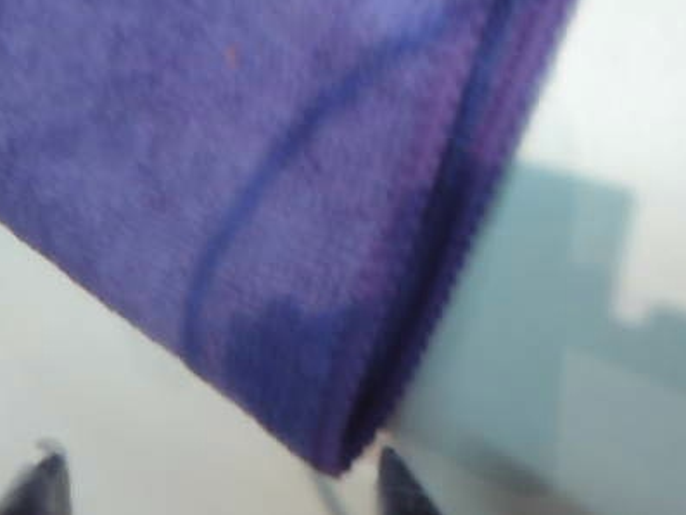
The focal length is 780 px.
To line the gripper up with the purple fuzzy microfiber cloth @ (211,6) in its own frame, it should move 0.007m left and 0.034m up.
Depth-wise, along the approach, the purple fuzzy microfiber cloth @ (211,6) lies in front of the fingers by 0.062m.
